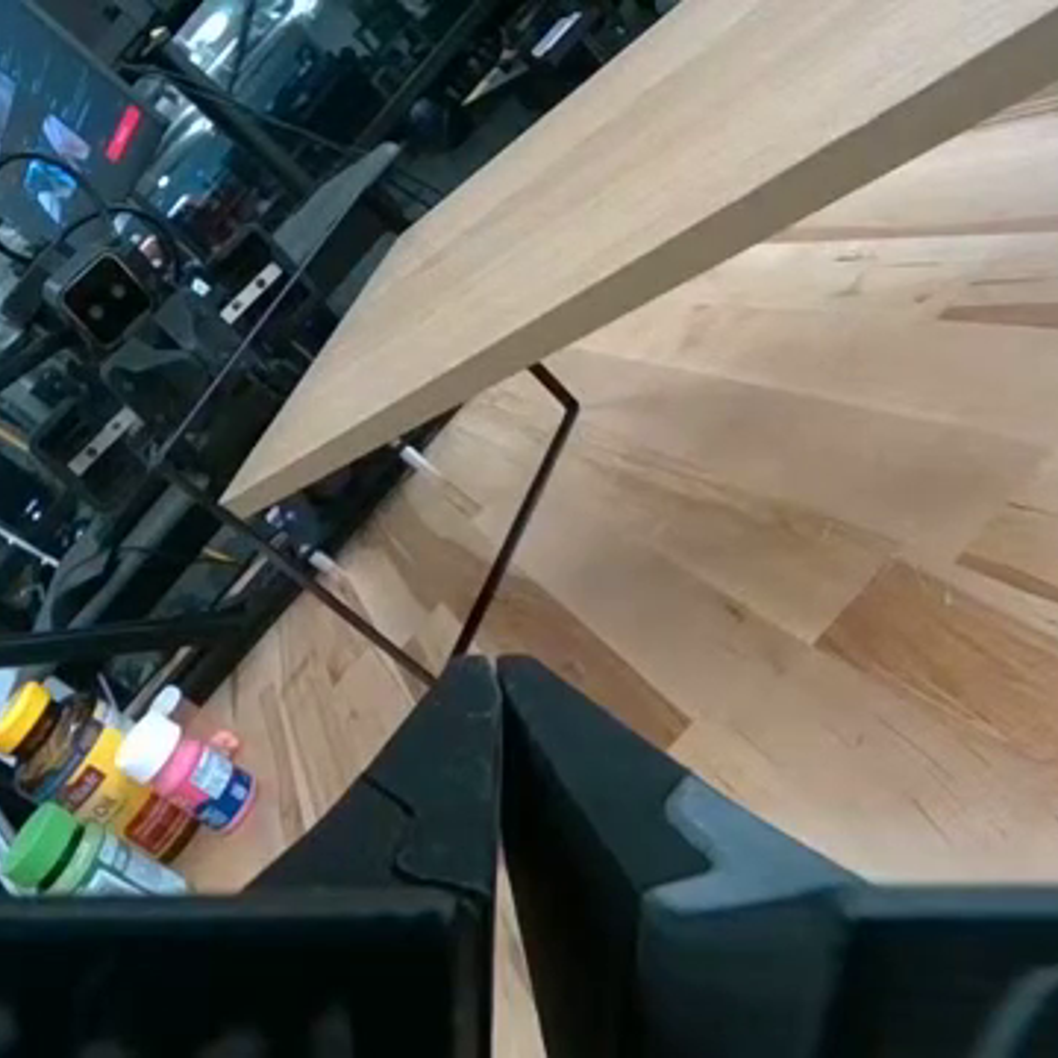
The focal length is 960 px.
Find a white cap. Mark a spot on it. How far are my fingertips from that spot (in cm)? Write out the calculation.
Where the fingertips would meet: pixel (510, 695), depth: about 10.9 cm
White cap: pixel (151, 739), depth: about 57.5 cm
Ahead = object depth - fingertip depth = 57.5 - 10.9 = 46.6 cm
Right of the fingertips: about -17.0 cm
Down from the fingertips: about 10.6 cm
Distance = sqrt(ahead^2 + right^2 + down^2) = sqrt(46.6^2 + (-17.0)^2 + 10.6^2) = 50.7 cm
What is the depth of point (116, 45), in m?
1.31
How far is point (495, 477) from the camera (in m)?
0.60
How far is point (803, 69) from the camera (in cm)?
22.4
